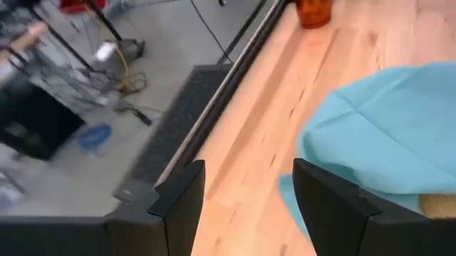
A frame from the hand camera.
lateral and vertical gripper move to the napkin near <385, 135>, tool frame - 16.4 centimetres to the right, then 3.8 centimetres down
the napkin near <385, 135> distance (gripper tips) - 22.1 centimetres
